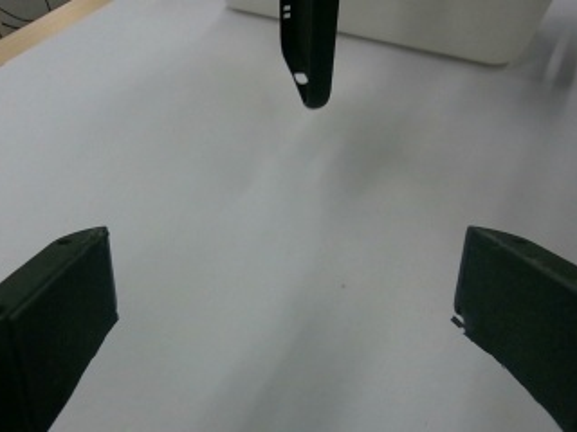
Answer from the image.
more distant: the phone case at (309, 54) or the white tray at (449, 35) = white tray
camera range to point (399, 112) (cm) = 28.3
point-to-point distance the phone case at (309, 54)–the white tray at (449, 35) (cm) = 18.1
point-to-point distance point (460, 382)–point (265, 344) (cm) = 8.3
